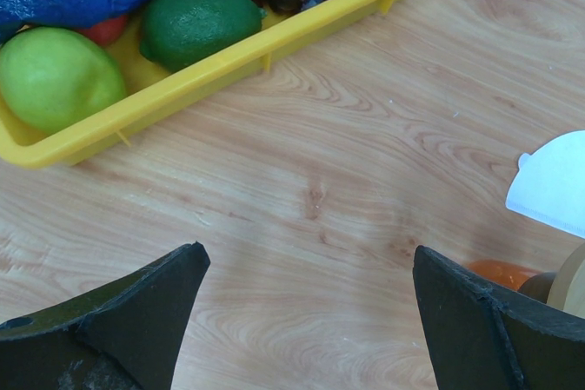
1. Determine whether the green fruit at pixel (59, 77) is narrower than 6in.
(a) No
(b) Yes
(b)
